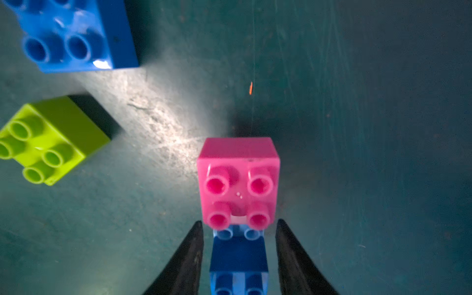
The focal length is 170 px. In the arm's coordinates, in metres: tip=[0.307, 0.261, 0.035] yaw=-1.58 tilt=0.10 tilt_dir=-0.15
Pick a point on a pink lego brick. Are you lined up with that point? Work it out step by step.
Pink lego brick: at (238, 164)
Where the gripper would land: (235, 204)
Gap right in the image ≈ 0.001 m
Gap up in the image ≈ 0.051 m
Image right, in the arm's axes = (cos(yaw), sin(yaw)) = (cos(-1.58), sin(-1.58)) = (-0.009, -1.000)
Image up, in the arm's axes = (-sin(yaw), cos(yaw)) = (1.000, -0.009)
Move = gap right · image right + gap up · image up = 0.001 · (-0.009, -1.000) + 0.051 · (1.000, -0.009) = (0.051, -0.001) m
New position = tip + move = (0.307, 0.261) + (0.051, -0.001) = (0.358, 0.260) m
Distance to move = √(0.051² + (-0.001)²) = 0.051 m
Lined up (within 0.02 m)? 0.051 ≥ 0.02, so no
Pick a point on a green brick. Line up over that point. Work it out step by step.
Green brick: at (50, 136)
Where the gripper would land: (235, 204)
Gap right in the image ≈ -0.092 m
Gap up in the image ≈ 0.054 m
Image right, in the arm's axes = (cos(yaw), sin(yaw)) = (cos(-1.58), sin(-1.58)) = (-0.009, -1.000)
Image up, in the arm's axes = (-sin(yaw), cos(yaw)) = (1.000, -0.009)
Move = gap right · image right + gap up · image up = -0.092 · (-0.009, -1.000) + 0.054 · (1.000, -0.009) = (0.055, 0.092) m
New position = tip + move = (0.307, 0.261) + (0.055, 0.092) = (0.362, 0.353) m
Distance to move = √(0.055² + 0.092²) = 0.107 m
Lined up to begin with (within 0.02 m)? 0.107 ≥ 0.02, so no
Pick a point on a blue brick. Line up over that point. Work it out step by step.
Blue brick: at (77, 37)
Where the gripper would land: (235, 204)
Gap right in the image ≈ -0.063 m
Gap up in the image ≈ 0.093 m
Image right, in the arm's axes = (cos(yaw), sin(yaw)) = (cos(-1.58), sin(-1.58)) = (-0.009, -1.000)
Image up, in the arm's axes = (-sin(yaw), cos(yaw)) = (1.000, -0.009)
Move = gap right · image right + gap up · image up = -0.063 · (-0.009, -1.000) + 0.093 · (1.000, -0.009) = (0.094, 0.062) m
New position = tip + move = (0.307, 0.261) + (0.094, 0.062) = (0.401, 0.323) m
Distance to move = √(0.094² + 0.062²) = 0.113 m
Lined up to begin with (within 0.02 m)? 0.113 ≥ 0.02, so no
